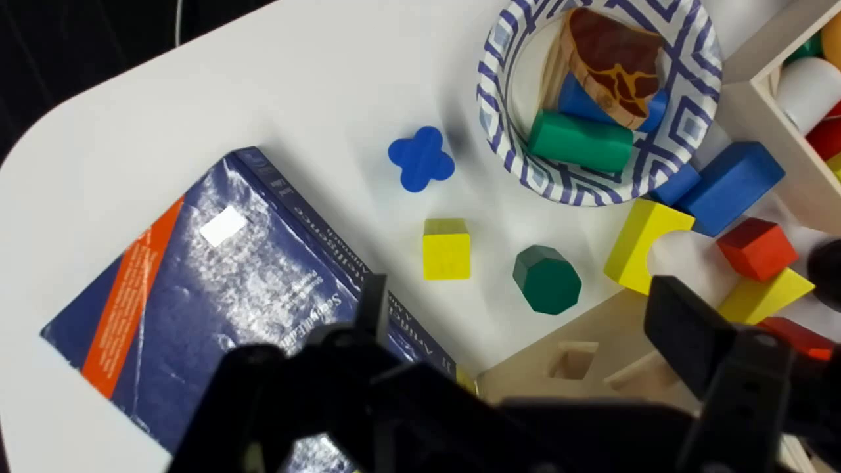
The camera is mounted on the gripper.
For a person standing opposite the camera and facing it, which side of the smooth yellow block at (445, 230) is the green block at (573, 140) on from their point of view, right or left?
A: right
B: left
B
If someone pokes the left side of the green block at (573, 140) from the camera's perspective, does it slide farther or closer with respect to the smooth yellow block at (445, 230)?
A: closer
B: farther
B
